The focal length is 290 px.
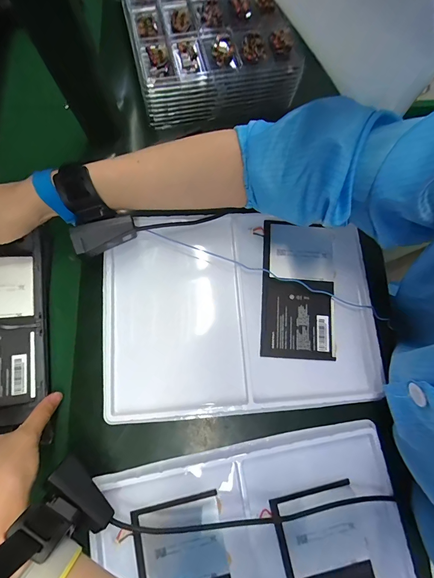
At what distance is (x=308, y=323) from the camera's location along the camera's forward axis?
36.0cm

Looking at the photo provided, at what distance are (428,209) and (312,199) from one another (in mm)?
89

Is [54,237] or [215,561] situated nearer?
[215,561]

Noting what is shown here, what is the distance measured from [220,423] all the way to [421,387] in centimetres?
20.3

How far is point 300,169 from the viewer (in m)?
0.258

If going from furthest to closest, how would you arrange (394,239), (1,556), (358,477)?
(358,477), (394,239), (1,556)

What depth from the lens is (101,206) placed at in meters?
0.315

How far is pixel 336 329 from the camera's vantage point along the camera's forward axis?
14.34 inches

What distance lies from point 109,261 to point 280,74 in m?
0.320

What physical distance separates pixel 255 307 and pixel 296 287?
5.7 centimetres

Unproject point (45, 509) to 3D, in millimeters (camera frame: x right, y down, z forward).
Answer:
(-135, 174, 233)

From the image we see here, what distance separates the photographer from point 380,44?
7.85 inches

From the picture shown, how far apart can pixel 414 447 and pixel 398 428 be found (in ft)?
0.066

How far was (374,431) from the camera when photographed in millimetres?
330

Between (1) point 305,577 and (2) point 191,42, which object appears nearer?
(1) point 305,577

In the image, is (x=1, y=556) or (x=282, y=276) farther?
(x=282, y=276)

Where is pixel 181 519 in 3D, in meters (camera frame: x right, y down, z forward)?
(-0.037, 0.241, 0.308)

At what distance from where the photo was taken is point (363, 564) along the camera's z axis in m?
0.310

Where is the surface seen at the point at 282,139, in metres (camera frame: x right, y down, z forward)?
(0.057, -0.131, 0.257)

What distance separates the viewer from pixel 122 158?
0.944 feet

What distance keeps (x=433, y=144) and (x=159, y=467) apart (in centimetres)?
38.0

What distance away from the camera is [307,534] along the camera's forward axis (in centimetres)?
31.2

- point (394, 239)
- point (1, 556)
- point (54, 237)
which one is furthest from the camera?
point (54, 237)
